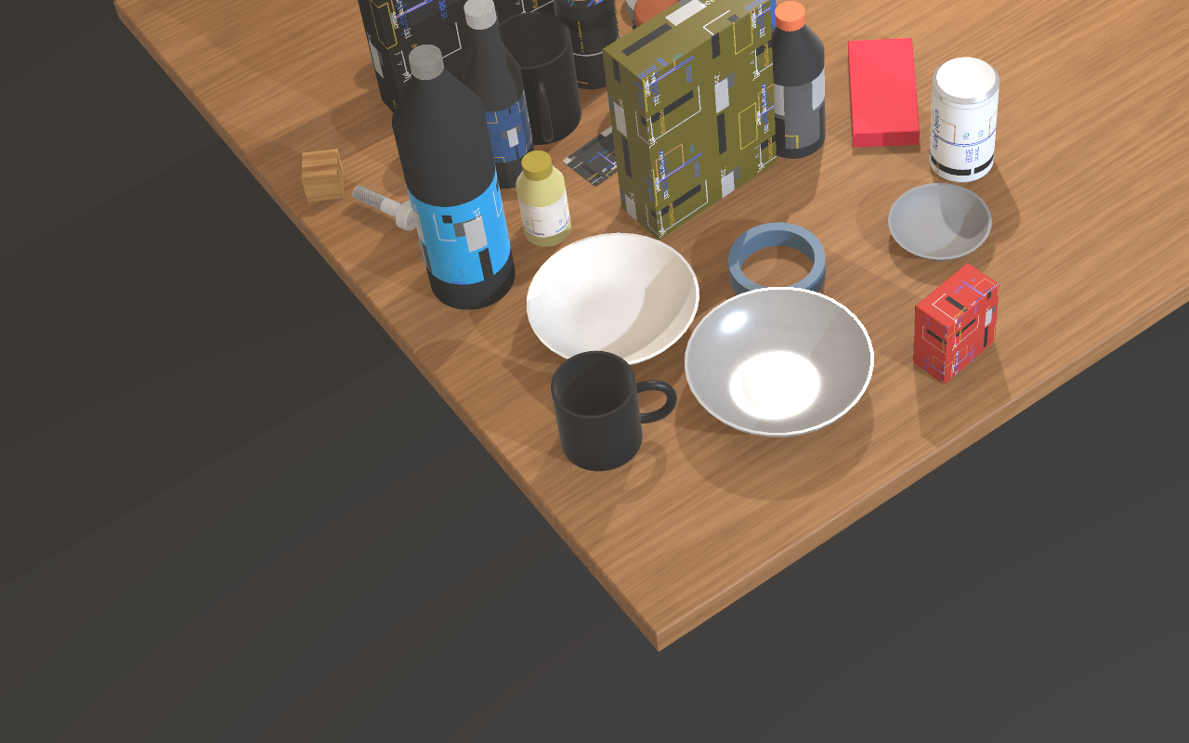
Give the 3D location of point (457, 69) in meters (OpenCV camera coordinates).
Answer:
(-0.149, -0.328, 2.304)

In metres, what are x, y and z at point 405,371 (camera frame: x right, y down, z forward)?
(-0.261, -0.001, 2.931)

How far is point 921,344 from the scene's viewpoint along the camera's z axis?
2022mm

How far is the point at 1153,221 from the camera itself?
7.007ft

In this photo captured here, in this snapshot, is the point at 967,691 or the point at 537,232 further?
the point at 967,691

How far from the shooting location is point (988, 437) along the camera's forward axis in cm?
277.0

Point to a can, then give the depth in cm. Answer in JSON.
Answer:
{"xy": [963, 119], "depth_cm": 211.5}

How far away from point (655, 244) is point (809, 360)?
0.202 metres

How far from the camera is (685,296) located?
2.105 metres

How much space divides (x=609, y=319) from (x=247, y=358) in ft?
3.248

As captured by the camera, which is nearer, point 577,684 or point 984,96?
point 984,96

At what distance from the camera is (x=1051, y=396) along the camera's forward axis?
2801 mm

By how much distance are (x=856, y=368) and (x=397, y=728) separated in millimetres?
864

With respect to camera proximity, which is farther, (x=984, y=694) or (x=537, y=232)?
(x=984, y=694)

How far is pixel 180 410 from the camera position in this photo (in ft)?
9.599

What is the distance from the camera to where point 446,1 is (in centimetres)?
222.9

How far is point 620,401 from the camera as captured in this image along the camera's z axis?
2.041m

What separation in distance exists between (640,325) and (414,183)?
10.65 inches
